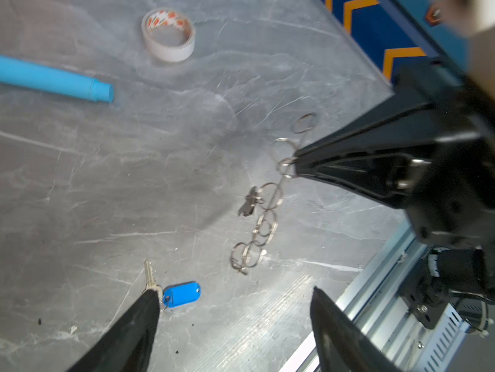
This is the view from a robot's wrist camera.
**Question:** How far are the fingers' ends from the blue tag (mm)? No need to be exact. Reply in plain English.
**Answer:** From the end effector fingertips to the blue tag it is 209 millimetres.

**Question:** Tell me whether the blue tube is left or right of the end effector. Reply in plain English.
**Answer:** To bring the tool in line with the blue tube, nudge it left.

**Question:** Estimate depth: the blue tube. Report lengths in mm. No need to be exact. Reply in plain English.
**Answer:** The camera sees the blue tube at a depth of 298 millimetres.

